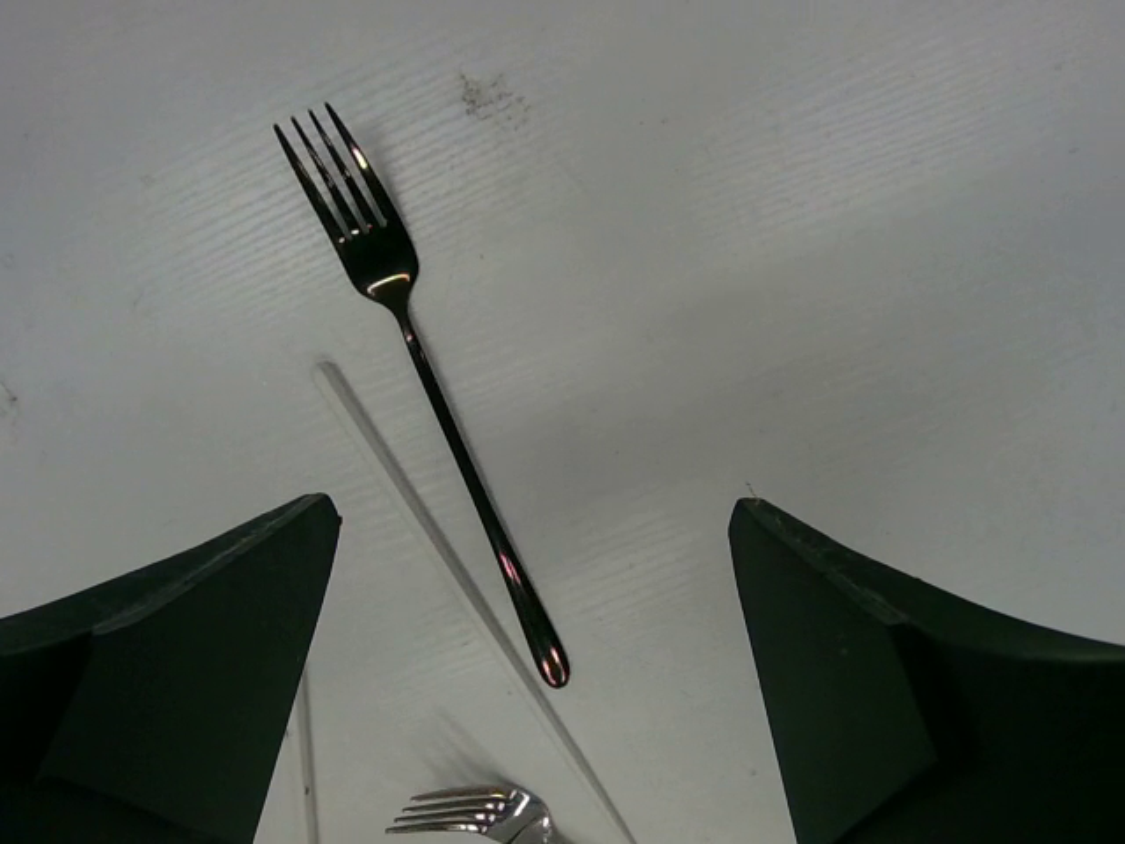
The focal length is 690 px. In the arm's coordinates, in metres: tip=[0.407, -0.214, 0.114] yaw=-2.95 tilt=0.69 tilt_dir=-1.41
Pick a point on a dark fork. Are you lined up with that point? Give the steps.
Dark fork: pixel (373, 245)
Where the gripper would land if lowered vertically: (534, 432)
Offset right in the picture ≈ -0.051 m
Offset up in the picture ≈ 0.062 m
Picture right, in the arm's axes = (cos(yaw), sin(yaw)) = (cos(-2.95), sin(-2.95)) = (-0.982, -0.190)
Picture up, in the arm's axes = (-sin(yaw), cos(yaw)) = (0.190, -0.982)
Move = offset right × picture right + offset up × picture up = -0.051 × (-0.982, -0.190) + 0.062 × (0.190, -0.982) = (0.062, -0.051) m
Target = tip + move = (0.407, -0.214) + (0.062, -0.051) = (0.469, -0.265) m
Length of the move = √(0.062² + (-0.051)²) = 0.080 m
Lined up (within 0.02 m)? 0.080 ≥ 0.02, so no
